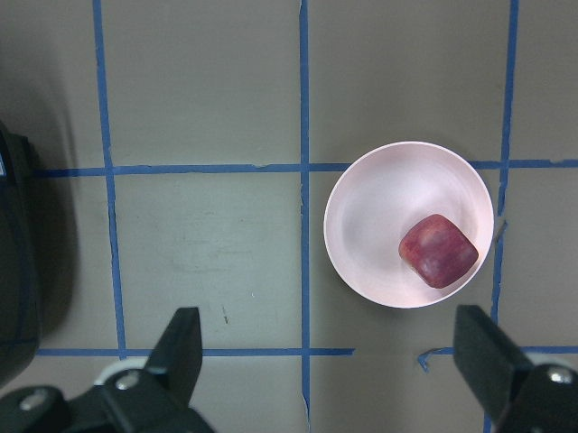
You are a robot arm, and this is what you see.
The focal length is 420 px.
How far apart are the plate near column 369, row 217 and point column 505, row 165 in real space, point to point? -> ~6.8 in
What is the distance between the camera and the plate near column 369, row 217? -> ~20.2 in
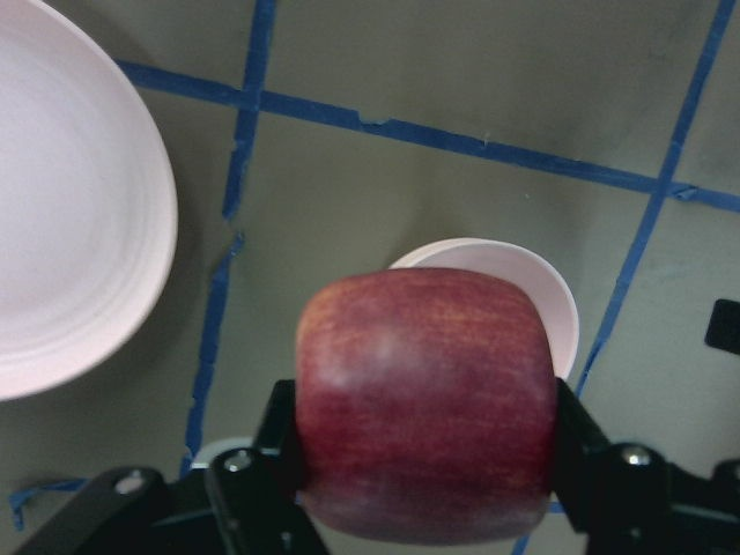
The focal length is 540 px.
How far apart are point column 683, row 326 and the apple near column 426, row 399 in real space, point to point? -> ~11.9 in
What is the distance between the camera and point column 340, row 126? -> ~11.0 in
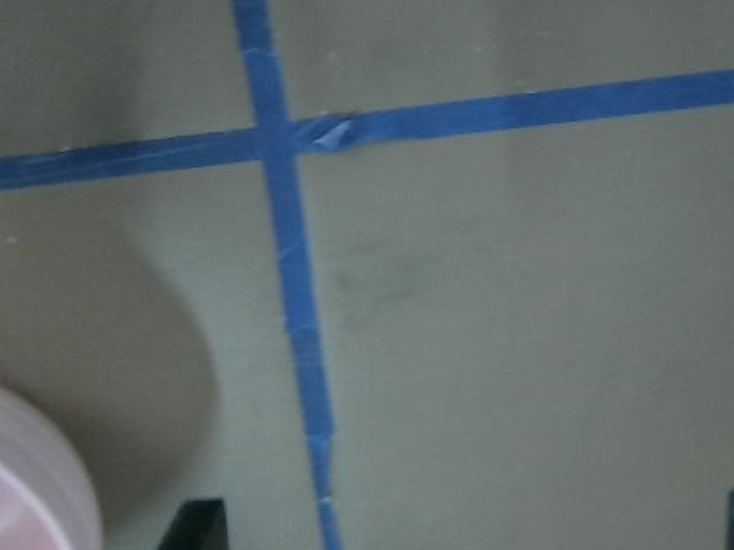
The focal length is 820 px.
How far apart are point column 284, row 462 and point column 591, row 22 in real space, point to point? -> ~6.8 in
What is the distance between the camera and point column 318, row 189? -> ~9.6 in
